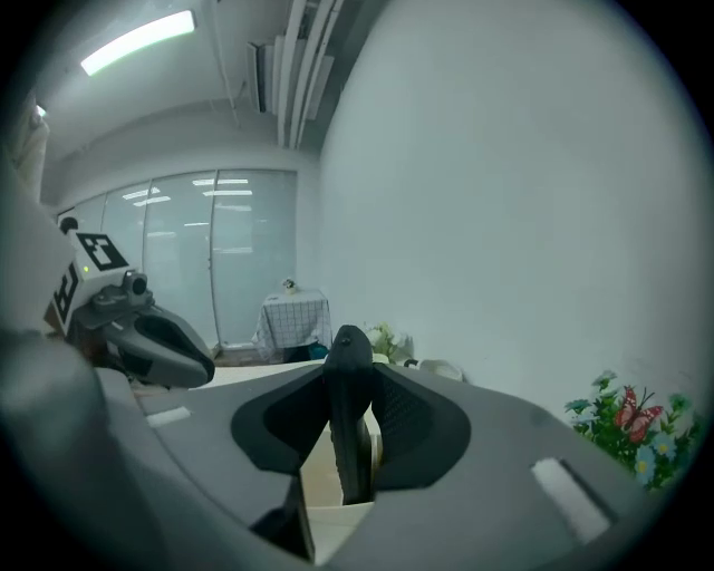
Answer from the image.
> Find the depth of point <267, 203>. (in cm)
189.7 cm
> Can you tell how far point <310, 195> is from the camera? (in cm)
204.2 cm
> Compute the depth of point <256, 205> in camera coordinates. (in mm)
1853 mm
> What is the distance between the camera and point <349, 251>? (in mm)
952 mm
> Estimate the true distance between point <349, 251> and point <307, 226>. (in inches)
54.8 in
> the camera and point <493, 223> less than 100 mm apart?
no
